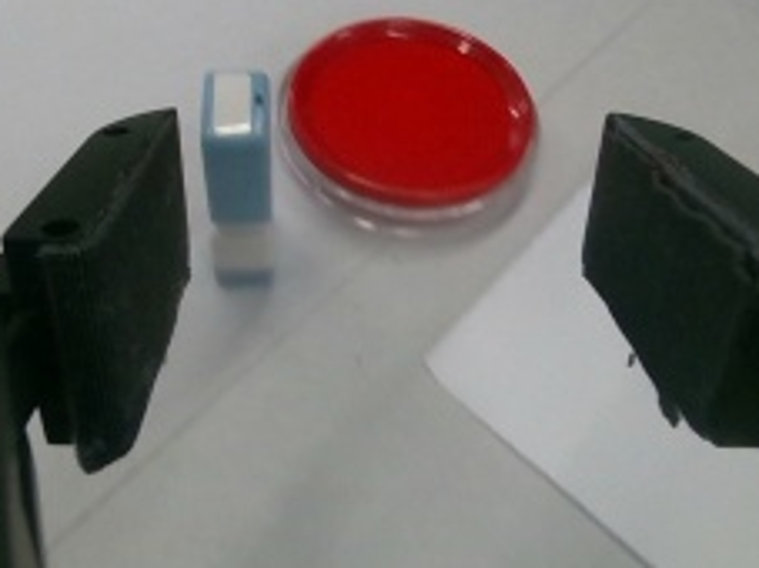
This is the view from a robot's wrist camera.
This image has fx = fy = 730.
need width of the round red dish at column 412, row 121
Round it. 8 centimetres
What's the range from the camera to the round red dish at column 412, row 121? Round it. 22 centimetres
